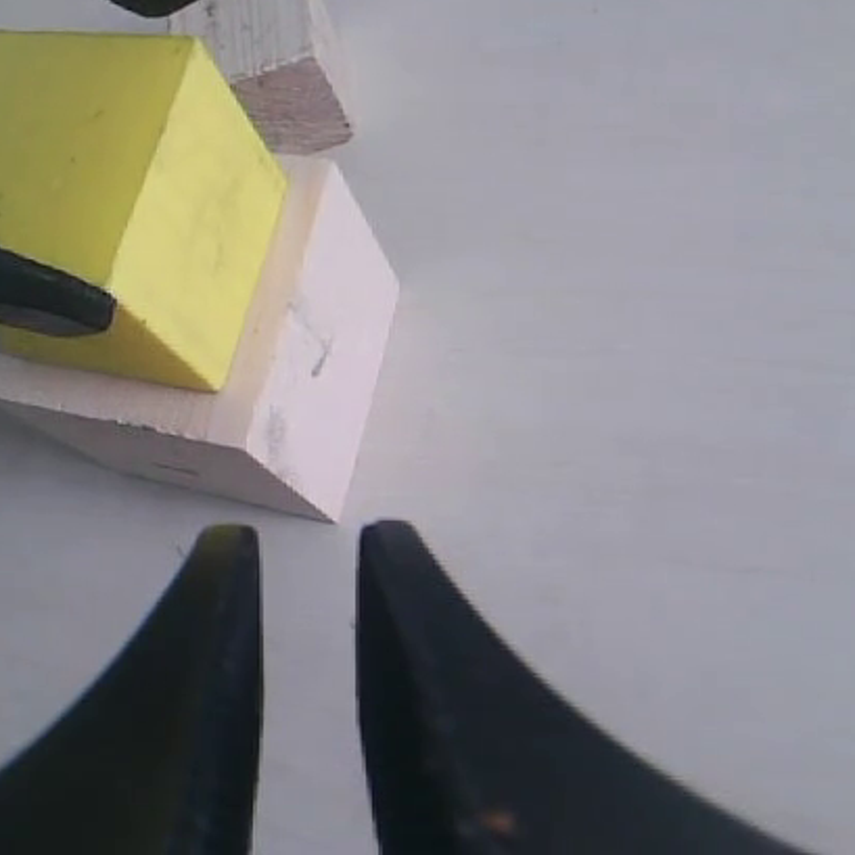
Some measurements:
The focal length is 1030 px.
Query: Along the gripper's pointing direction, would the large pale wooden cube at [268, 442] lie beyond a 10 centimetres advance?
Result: Yes.
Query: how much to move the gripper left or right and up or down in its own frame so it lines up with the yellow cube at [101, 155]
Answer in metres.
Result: 0.041 metres to the left, 0.030 metres up.
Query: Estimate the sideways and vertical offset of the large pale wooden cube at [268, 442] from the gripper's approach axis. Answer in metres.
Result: 0.007 metres to the left, 0.046 metres down.
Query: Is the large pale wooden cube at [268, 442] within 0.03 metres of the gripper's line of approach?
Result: No.
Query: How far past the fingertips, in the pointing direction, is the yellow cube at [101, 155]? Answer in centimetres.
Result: About 11.1 centimetres.
